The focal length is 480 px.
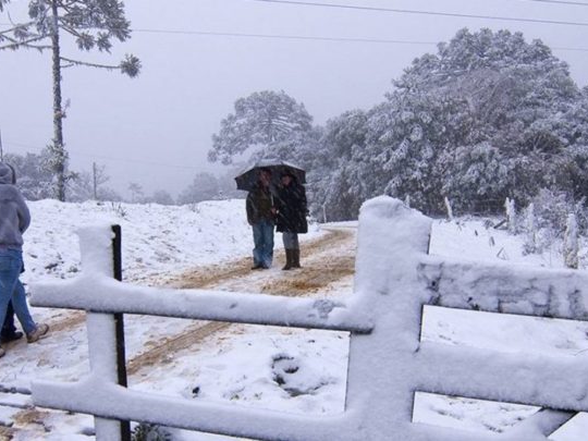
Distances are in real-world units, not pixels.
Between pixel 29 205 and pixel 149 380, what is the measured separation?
9359 millimetres

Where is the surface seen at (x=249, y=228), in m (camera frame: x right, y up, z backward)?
(-1.38, -0.24, -14.64)

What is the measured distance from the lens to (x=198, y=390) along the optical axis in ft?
11.5

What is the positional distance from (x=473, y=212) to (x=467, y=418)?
82.4ft

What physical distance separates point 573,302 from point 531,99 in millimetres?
31661

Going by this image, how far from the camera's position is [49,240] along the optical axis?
893 centimetres

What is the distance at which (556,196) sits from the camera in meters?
20.0

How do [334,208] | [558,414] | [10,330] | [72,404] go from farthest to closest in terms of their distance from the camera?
[334,208], [10,330], [72,404], [558,414]

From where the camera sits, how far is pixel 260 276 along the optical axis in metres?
7.94

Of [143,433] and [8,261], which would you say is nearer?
[143,433]

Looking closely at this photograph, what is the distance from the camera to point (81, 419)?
10.1 feet

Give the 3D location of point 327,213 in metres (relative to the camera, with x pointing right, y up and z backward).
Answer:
(2.43, 0.48, -35.71)

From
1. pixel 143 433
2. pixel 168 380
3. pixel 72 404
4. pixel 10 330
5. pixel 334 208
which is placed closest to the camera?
pixel 72 404

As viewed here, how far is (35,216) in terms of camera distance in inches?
398

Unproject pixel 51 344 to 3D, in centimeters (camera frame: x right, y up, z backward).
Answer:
(-243, -125, -462)

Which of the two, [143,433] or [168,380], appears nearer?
[143,433]

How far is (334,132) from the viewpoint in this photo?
34.3m

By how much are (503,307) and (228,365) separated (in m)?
2.72

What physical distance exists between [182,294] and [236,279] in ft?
19.1

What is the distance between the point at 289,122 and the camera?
49388 millimetres

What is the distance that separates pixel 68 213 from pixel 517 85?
90.8 feet

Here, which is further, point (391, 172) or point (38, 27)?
point (391, 172)

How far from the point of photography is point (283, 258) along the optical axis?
1012 cm
